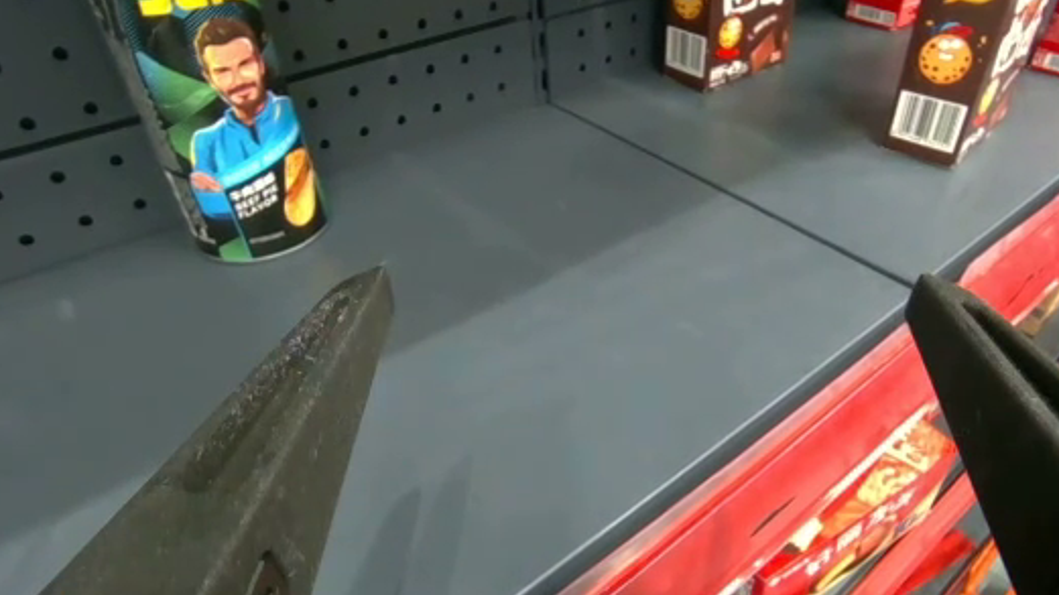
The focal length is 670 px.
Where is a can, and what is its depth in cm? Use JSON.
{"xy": [175, 5], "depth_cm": 30.5}
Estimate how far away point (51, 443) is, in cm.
28.5
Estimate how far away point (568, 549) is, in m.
0.252
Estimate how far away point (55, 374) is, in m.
0.314
